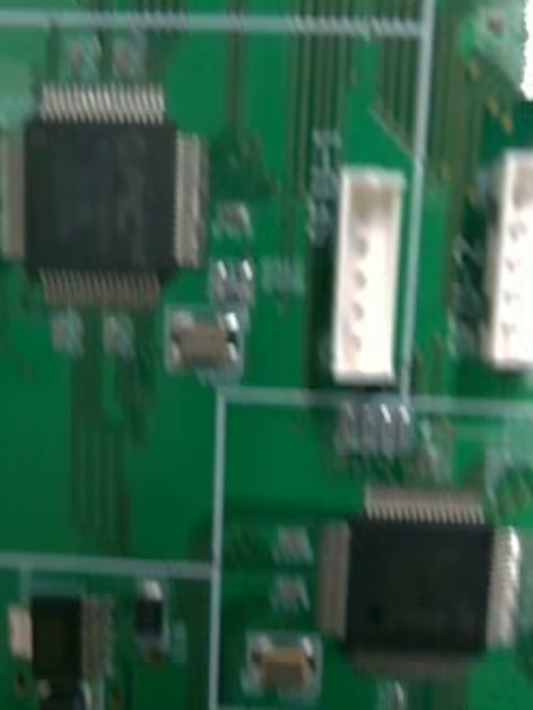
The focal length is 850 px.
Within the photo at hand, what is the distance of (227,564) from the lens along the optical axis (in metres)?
0.059

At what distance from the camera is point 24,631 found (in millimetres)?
61

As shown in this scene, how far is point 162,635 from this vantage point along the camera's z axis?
59 mm

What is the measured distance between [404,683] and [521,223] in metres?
0.033

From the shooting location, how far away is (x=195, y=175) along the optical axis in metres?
0.057

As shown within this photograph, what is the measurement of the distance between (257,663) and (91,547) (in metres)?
0.015

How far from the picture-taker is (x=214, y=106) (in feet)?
0.187

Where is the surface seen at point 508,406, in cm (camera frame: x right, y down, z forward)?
(1.6, 0.4, 5.6)

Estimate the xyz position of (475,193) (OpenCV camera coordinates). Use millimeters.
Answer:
(14, -10, 56)

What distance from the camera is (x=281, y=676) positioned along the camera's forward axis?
0.059 meters

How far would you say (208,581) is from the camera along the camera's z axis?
0.194ft

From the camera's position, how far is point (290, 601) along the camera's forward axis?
0.059 meters

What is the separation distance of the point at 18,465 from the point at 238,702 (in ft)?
0.076

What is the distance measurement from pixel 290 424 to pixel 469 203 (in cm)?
1.9

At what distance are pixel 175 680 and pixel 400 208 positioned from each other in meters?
0.037

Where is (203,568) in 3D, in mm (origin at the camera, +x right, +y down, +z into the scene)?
(-4, 15, 59)

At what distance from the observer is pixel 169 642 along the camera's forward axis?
2.35 inches
